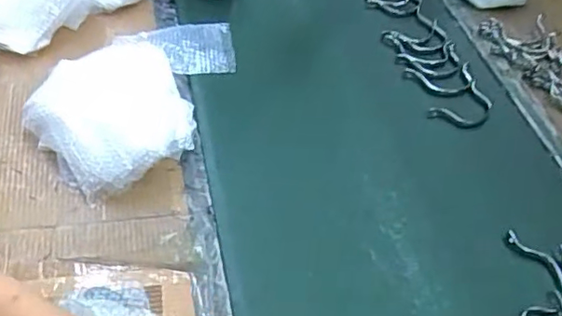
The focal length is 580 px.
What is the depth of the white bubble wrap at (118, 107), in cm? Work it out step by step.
Endpoints: (38, 146), (172, 70)
Physical size: about 19.9 cm
Apparent size = sqrt((172 - 38)^2 + (146 - 70)^2) = 154 px
Depth = focal length * physical size / apparent size = 580 * 19.9 / 154 = 74.9 cm
